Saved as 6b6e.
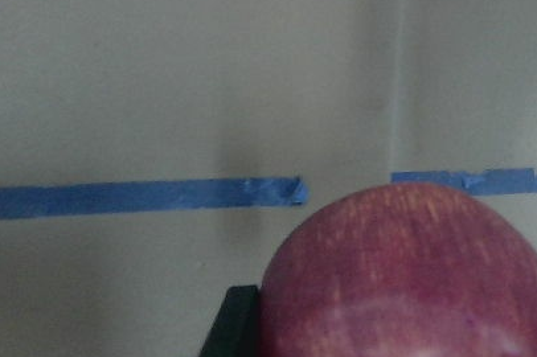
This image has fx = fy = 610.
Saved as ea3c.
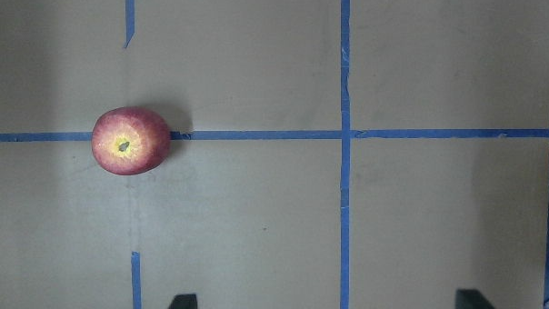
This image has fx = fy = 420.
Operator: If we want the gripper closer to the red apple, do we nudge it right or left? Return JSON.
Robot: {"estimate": "left"}
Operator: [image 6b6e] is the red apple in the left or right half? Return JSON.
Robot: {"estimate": "right"}
